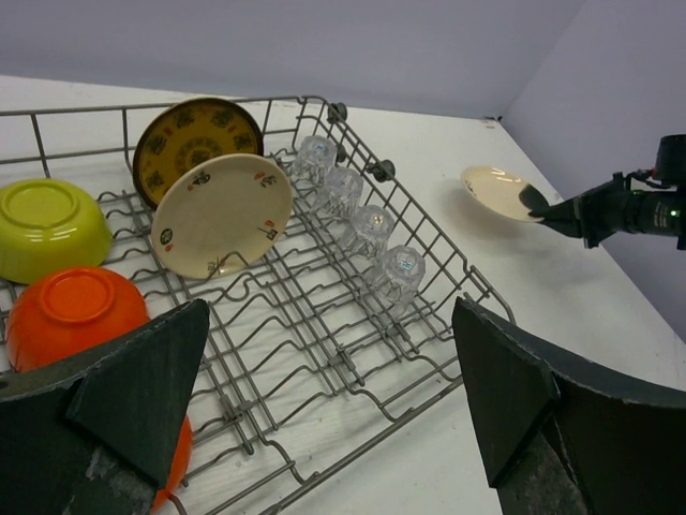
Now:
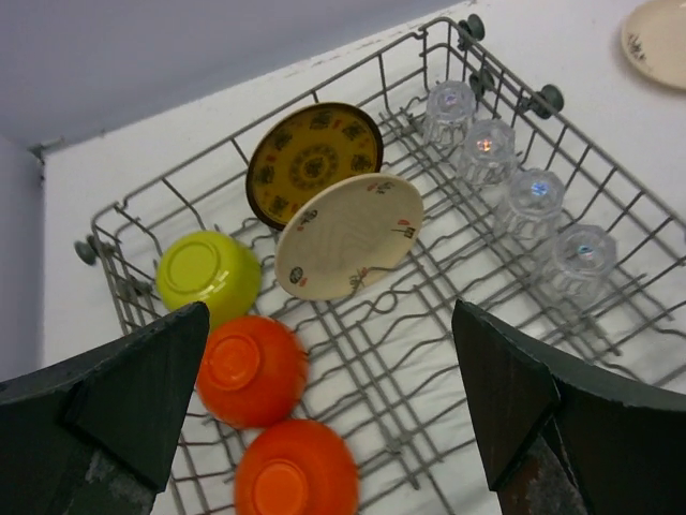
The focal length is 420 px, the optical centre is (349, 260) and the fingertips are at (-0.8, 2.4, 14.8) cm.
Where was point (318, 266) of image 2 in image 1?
[187, 238]
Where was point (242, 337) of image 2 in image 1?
[100, 278]
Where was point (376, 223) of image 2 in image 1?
[248, 216]
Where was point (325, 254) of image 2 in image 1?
[196, 228]
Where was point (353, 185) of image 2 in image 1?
[247, 163]
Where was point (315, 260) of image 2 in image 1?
[187, 230]
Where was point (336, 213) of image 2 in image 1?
[222, 189]
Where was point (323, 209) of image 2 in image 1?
[214, 178]
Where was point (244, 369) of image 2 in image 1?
[90, 307]
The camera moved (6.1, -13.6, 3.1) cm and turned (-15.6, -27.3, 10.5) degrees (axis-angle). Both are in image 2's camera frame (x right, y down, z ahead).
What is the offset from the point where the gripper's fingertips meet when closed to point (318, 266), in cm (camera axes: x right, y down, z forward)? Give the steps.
Match in image 1: (187, 238)
Lens distortion: small
Without the rotation = (187, 238) rotated by (15.6, 27.3, -10.5) degrees = (380, 134)
Parallax in y = 134 - 266 = -132 px
Pixels from centre = 134 - 260 = -126 px
Depth = (focal length × move down - pixels from centre × move ahead) / parallax = (420 × (-13.6) - (-126) × 3.1) / (-132) = (-5712 - (-390.6)) / (-132) = -5321.4 / (-132) = 40.3 cm
Right of the camera = (x - centre x) × depth / focal length = (318 - 349) × 40.3 / 420 = -3.0 cm
Down from the camera = (y - centre y) × depth / focal length = (266 - 260) × 40.3 / 420 = 0.6 cm
From the fingertips = (right, down, depth) - fingertips = (-3.0, 0.6, 40.3) - (-0.8, 2.4, 14.8) = (-2.2, -1.8, 25.5) cm
Between the fingers? no
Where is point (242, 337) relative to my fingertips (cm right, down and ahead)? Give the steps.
Match in image 1: (100, 278)
Lens distortion: small
Without the rotation = (100, 278) rotated by (15.6, 27.3, -10.5) degrees = (319, 189)
Parallax in y = 189 - 337 = -148 px
Pixels from centre = 189 - 260 = -71 px
Depth = (focal length × move down - pixels from centre × move ahead) / parallax = (420 × (-13.6) - (-71) × 3.1) / (-148) = (-5712 - (-220.1)) / (-148) = -5491.9 / (-148) = 37.1 cm
Right of the camera = (x - centre x) × depth / focal length = (242 - 349) × 37.1 / 420 = -9.5 cm
Down from the camera = (y - centre y) × depth / focal length = (337 - 260) × 37.1 / 420 = 6.8 cm
From the fingertips = (right, down, depth) - fingertips = (-9.5, 6.8, 37.1) - (-0.8, 2.4, 14.8) = (-8.7, 4.4, 22.3) cm
Between the fingers? no
